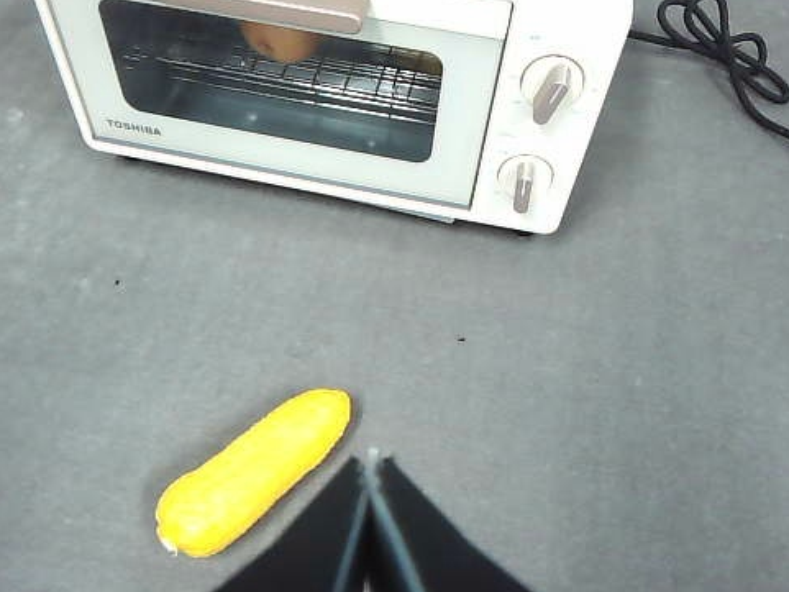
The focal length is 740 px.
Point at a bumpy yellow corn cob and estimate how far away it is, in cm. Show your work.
Location: (210, 504)
Edge pixels: (162, 542), (350, 401)
Span in pixels = √((350 - 162)² + (542 - 401)²) = 235 px
Actual span ≈ 13.3 cm
Depth = focal length × actual span / span in pixels = 740 × 13.3 / 235 = 41.9 cm
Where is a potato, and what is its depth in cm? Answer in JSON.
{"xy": [284, 45], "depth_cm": 47.0}
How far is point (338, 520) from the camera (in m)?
0.102
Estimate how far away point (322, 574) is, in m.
0.087
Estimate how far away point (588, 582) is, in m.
0.425
